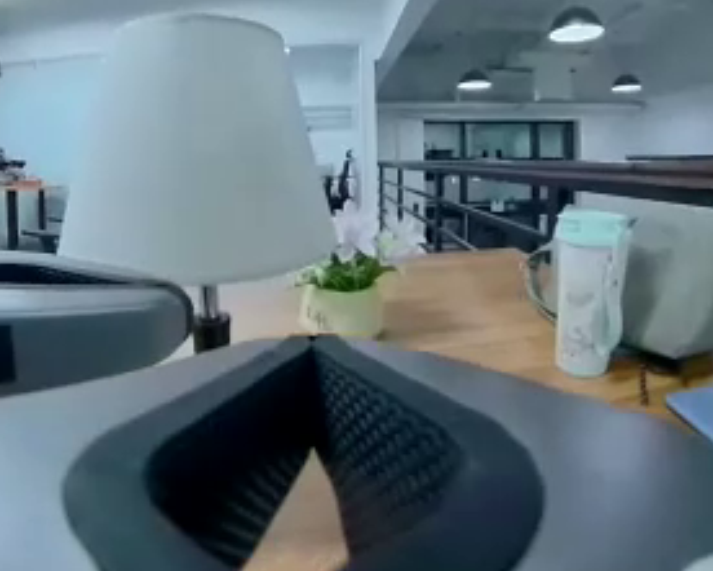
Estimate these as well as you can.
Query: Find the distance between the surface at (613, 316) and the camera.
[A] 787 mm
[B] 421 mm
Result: B
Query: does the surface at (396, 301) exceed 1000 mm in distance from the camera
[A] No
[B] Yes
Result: A
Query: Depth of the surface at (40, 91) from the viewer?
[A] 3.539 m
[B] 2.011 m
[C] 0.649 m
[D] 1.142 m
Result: A
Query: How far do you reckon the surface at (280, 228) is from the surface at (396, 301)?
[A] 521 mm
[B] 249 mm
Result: A
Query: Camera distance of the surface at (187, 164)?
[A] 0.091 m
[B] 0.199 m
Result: B
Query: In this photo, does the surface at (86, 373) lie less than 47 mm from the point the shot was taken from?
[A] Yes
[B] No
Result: B
